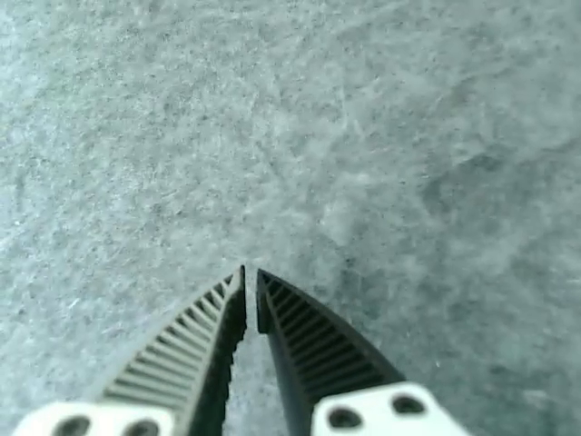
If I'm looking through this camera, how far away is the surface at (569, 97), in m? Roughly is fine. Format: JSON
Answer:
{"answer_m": 0.17}
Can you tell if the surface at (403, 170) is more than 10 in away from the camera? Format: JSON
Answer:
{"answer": false}
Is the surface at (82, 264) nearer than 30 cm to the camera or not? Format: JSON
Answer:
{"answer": true}
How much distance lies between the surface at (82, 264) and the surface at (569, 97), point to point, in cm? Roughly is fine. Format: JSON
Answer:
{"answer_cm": 21}
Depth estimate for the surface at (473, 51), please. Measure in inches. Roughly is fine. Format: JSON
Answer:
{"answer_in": 7}
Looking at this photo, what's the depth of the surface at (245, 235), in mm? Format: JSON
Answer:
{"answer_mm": 166}
